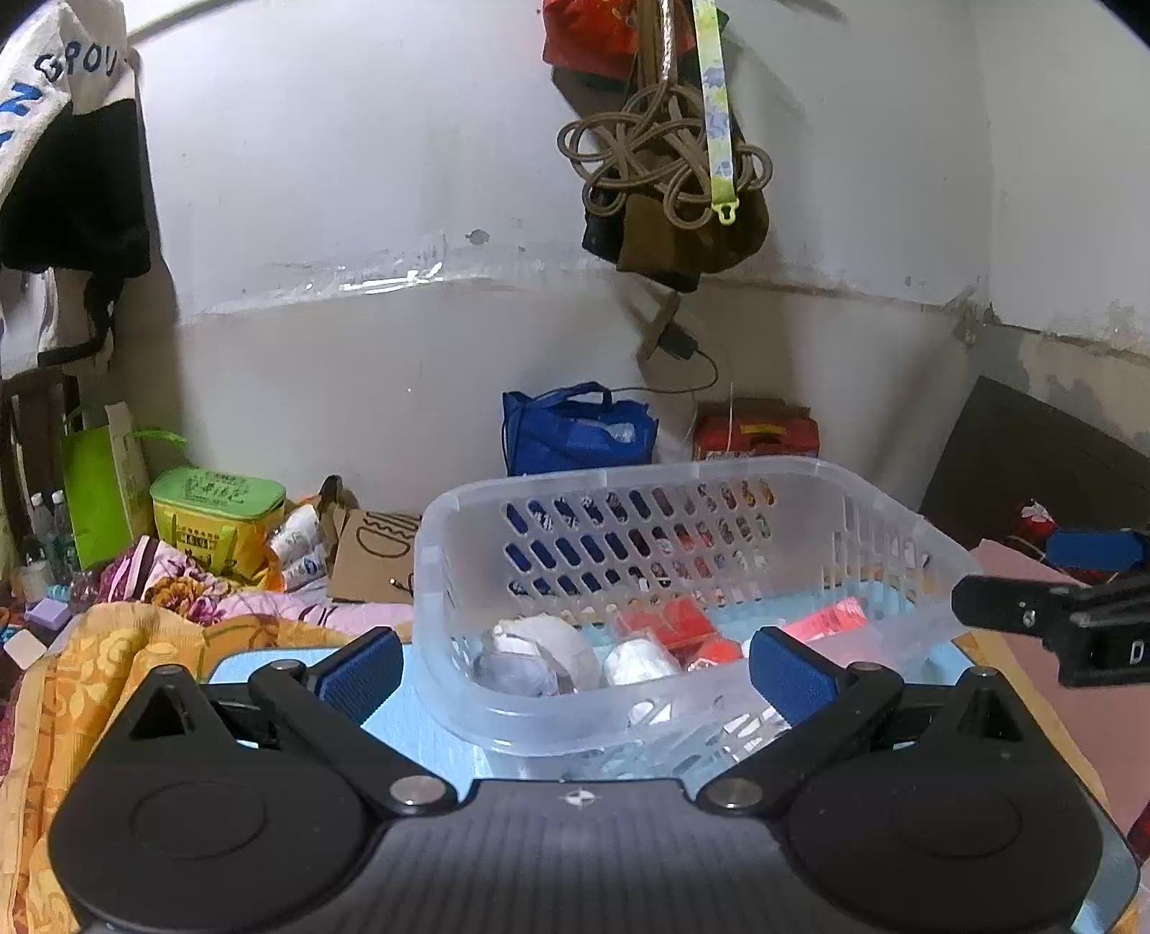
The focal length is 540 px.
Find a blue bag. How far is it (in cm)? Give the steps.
Pixel: (553, 432)
Edge pixels: (503, 433), (655, 419)
Span in pixels = √((655 - 503)² + (433 - 419)²) = 153 px
Physical span ≈ 26.5 cm
Distance from the camera = focal length · physical span / span in pixels = 540 · 26.5 / 153 = 93.5 cm
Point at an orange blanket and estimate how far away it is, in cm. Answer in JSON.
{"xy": [129, 640], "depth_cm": 58.8}
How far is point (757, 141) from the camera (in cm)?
78.5
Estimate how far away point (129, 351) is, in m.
0.79
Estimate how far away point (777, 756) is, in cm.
6.6
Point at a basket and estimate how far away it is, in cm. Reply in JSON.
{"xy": [768, 539], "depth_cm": 37.5}
